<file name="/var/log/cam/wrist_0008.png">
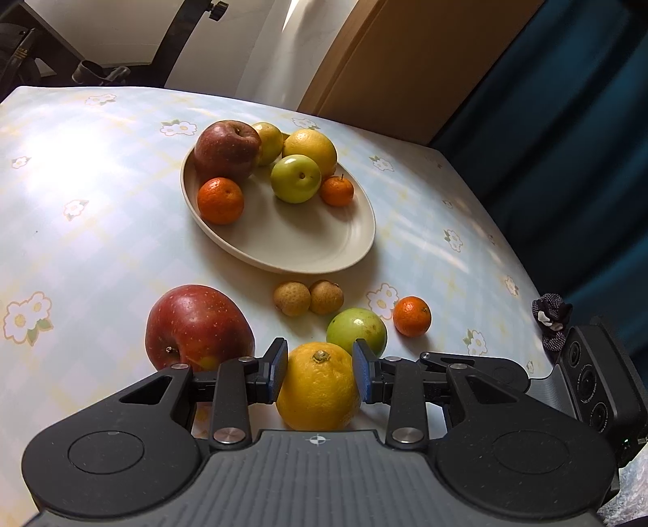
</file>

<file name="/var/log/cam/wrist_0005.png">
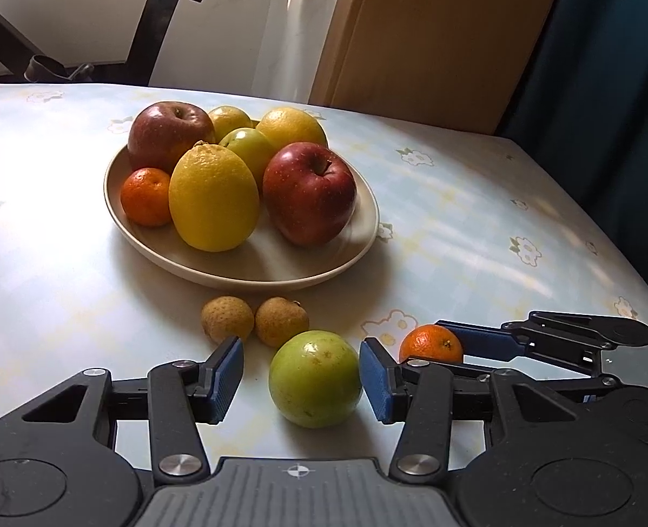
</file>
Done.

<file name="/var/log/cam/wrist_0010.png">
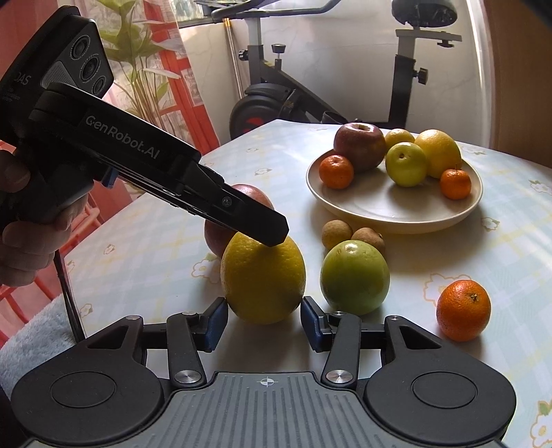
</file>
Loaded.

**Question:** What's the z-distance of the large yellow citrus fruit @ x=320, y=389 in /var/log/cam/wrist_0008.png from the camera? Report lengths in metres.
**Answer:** about 0.125 metres

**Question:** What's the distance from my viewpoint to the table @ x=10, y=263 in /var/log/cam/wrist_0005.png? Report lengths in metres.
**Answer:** about 0.195 metres

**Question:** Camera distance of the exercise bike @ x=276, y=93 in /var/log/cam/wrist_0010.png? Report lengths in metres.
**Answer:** about 0.880 metres

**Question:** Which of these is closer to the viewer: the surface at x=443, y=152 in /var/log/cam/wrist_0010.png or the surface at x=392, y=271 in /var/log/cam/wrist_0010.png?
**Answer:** the surface at x=392, y=271 in /var/log/cam/wrist_0010.png

